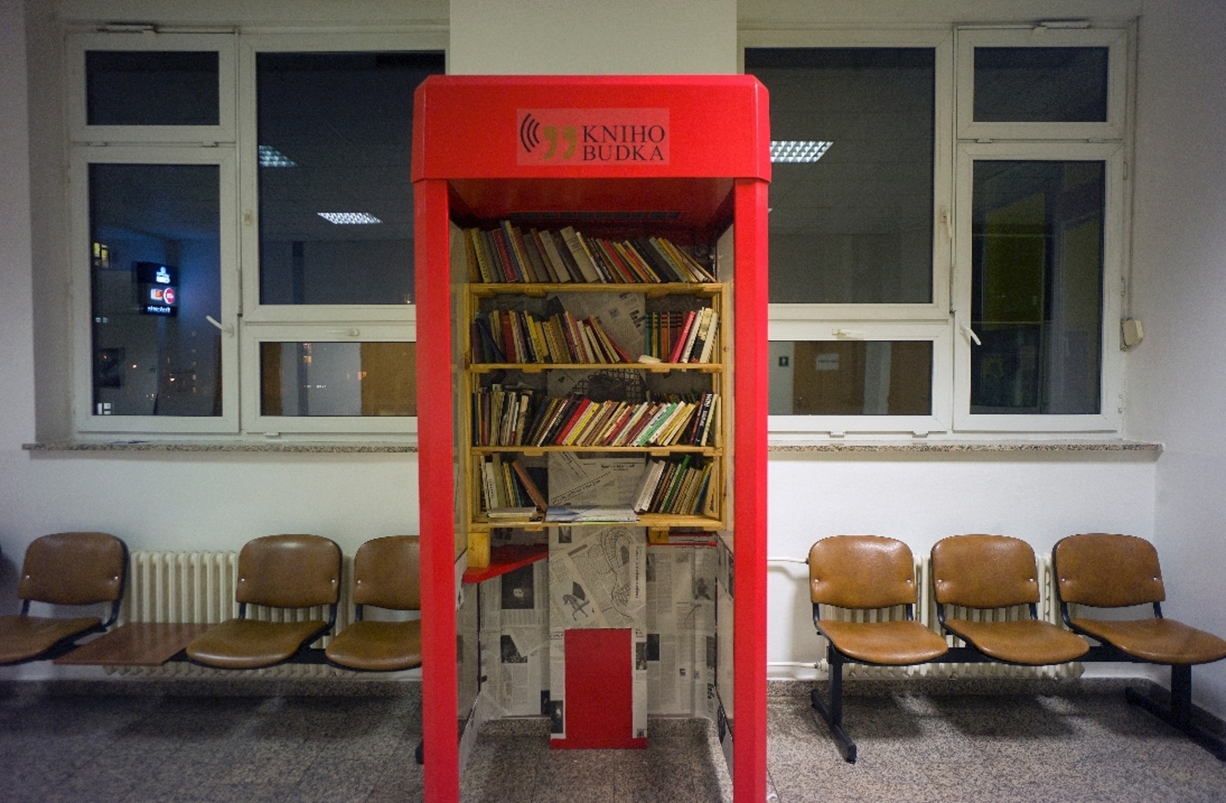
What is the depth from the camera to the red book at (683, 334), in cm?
252.7
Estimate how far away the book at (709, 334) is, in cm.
253.1
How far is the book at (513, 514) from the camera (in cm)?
253.3
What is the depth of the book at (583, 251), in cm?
254.3
